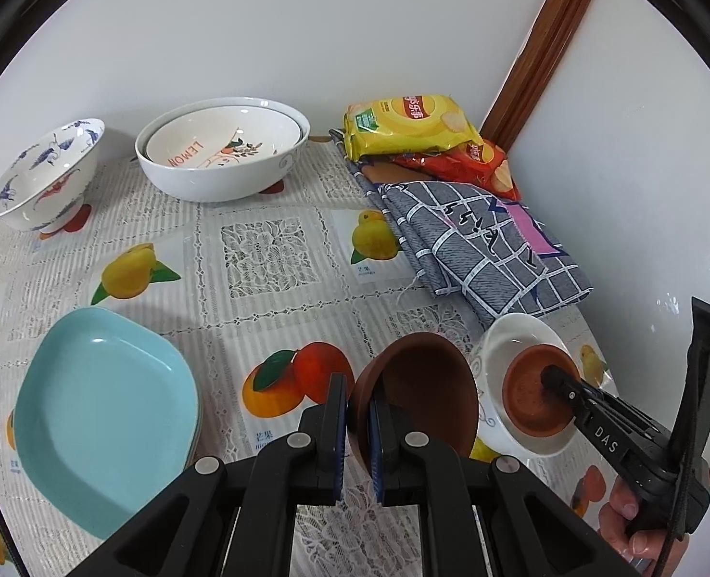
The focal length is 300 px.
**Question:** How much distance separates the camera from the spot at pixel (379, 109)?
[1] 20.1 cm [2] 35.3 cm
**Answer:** [2] 35.3 cm

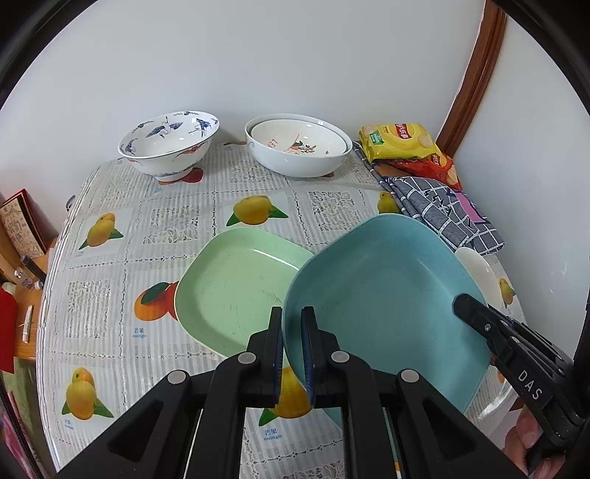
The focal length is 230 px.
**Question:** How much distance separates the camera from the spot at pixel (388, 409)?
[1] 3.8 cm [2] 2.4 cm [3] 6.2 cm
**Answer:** [3] 6.2 cm

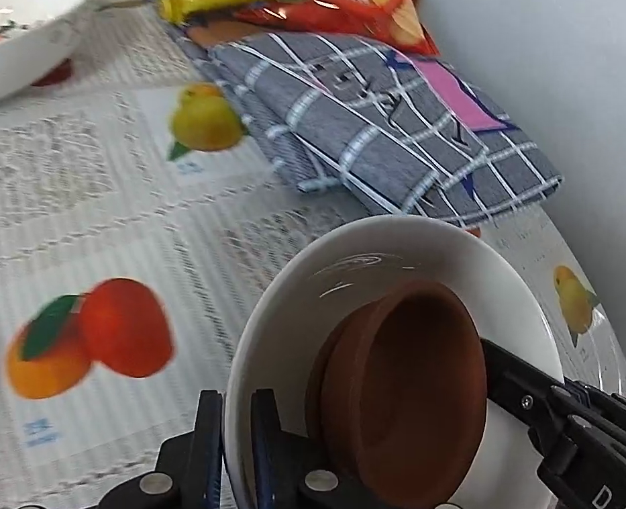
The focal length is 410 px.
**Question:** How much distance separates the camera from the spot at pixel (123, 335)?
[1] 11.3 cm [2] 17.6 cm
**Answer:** [2] 17.6 cm

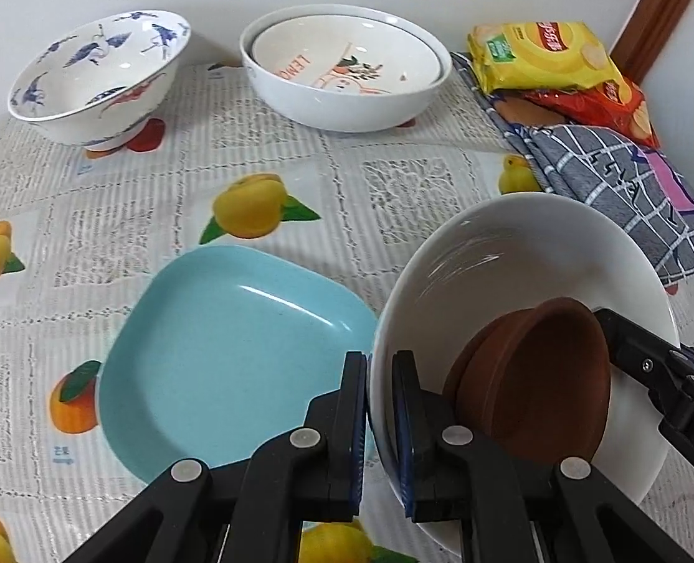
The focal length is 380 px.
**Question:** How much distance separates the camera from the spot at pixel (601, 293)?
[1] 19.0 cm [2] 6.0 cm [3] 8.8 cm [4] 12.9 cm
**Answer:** [4] 12.9 cm

